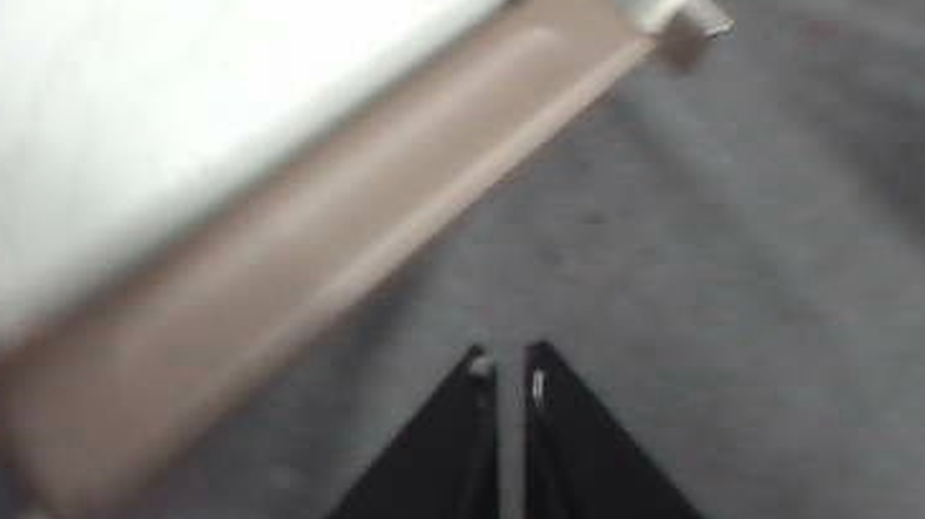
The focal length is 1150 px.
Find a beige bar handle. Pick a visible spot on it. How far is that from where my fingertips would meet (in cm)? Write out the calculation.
Where the fingertips would meet: at (511, 336), depth ≈ 13.3 cm
Beige bar handle: at (105, 393), depth ≈ 16.5 cm
Forward = object depth − fingertip depth = 16.5 − 13.3 = 3.2 cm
Right of the fingertips ≈ -5.8 cm
Down from the fingertips ≈ 1.5 cm
Distance = √(forward² + right² + down²) = √(3.2² + (-5.8)² + 1.5²) = 6.8 cm
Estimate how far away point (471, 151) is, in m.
0.204
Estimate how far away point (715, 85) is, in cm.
49.3
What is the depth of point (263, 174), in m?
0.191
